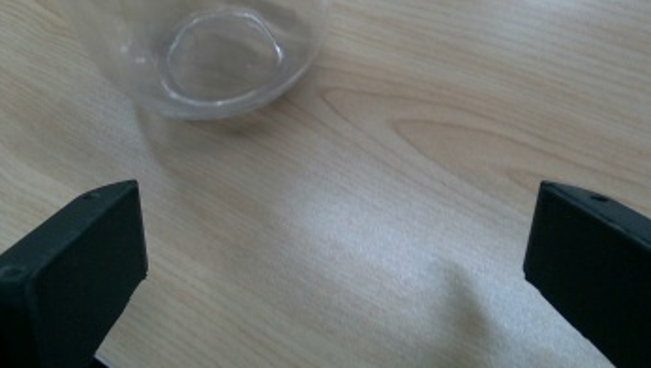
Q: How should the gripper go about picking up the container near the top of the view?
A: Close the fingers gently on its sides so it doesn't get squeezed or cracked.
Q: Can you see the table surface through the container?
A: Yes, the container is see-through and the table shows through it.
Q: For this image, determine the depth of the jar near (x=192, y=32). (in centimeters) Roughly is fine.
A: 16
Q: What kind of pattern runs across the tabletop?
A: Light brown wood grain
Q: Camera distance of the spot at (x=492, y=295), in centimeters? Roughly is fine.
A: 12
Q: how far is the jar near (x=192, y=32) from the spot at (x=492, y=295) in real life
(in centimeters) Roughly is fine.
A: 14
